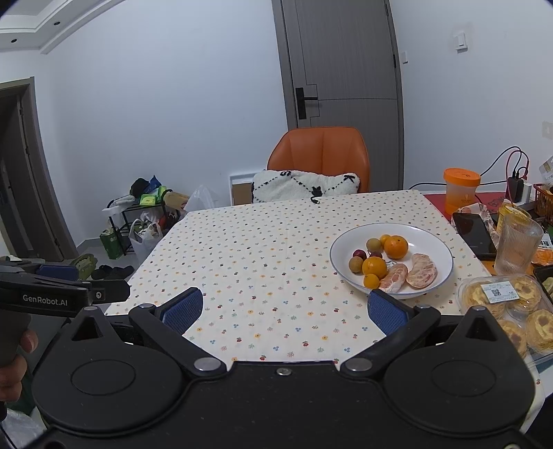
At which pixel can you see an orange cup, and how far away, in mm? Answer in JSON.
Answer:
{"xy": [461, 190], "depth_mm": 518}

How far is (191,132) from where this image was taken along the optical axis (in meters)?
1.83

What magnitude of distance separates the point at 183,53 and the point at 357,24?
1.34 meters

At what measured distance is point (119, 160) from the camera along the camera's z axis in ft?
6.31

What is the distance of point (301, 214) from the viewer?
2.183 feet

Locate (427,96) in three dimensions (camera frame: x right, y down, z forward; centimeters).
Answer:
(88.9, -82.1, 127.5)

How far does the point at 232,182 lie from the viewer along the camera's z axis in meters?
1.96

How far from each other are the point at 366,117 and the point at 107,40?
237.5 cm

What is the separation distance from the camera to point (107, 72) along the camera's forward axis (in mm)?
1553

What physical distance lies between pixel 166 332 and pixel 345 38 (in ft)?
6.73

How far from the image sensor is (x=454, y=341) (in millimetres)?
58

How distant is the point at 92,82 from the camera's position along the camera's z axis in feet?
5.18

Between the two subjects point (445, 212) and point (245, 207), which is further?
point (245, 207)

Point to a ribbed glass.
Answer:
(517, 244)

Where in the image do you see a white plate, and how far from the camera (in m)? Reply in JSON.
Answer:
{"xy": [429, 238], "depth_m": 0.423}

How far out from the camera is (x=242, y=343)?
0.32 m

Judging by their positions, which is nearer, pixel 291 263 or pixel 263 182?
pixel 291 263

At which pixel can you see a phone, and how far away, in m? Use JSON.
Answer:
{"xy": [474, 235], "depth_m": 0.439}

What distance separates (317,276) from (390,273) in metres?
0.12

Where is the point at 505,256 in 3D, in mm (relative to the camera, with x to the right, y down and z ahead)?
(390, 50, 329)

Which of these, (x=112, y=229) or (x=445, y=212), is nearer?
(x=445, y=212)
